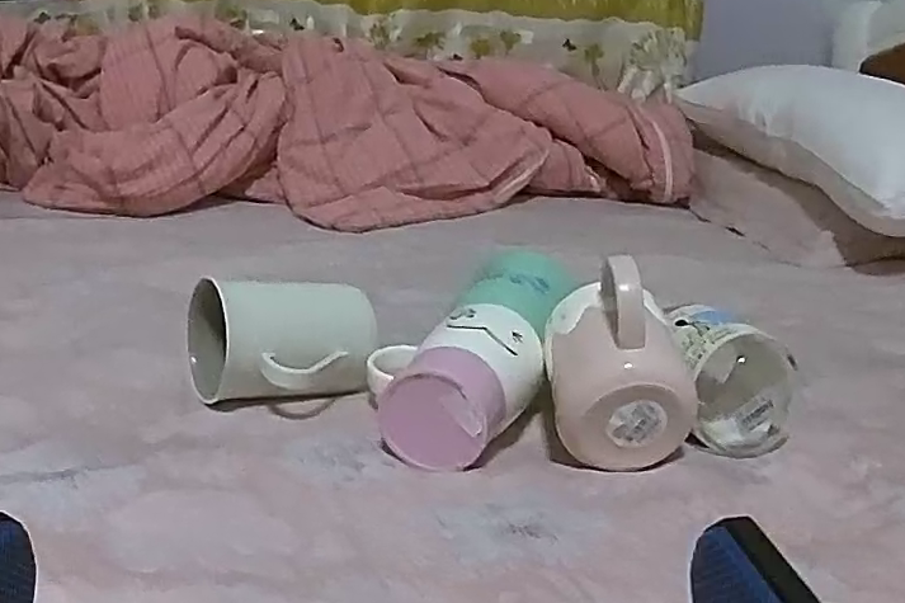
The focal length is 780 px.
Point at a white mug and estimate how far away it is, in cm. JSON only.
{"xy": [284, 340], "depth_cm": 48.7}
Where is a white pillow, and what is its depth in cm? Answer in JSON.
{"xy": [868, 149], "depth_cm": 88.3}
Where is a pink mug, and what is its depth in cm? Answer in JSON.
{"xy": [617, 385], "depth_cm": 41.2}
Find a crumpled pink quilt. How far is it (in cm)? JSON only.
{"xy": [180, 130], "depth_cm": 110.3}
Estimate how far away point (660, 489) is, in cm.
40.4
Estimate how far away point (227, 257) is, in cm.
85.8
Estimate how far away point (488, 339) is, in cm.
46.2
